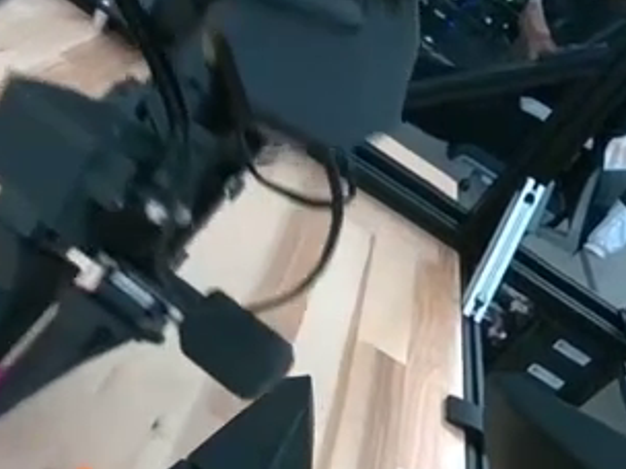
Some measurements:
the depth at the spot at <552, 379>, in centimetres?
It's roughly 73.4 cm from the lens.
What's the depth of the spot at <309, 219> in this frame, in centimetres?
Estimated at 58.1 cm.
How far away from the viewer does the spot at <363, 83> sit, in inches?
Roughly 8.5 in from the viewpoint.
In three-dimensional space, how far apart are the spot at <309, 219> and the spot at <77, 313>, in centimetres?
I'd say 33.4 cm.
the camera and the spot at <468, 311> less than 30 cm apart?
no
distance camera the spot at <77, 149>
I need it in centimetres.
Maybe 22.0 cm.
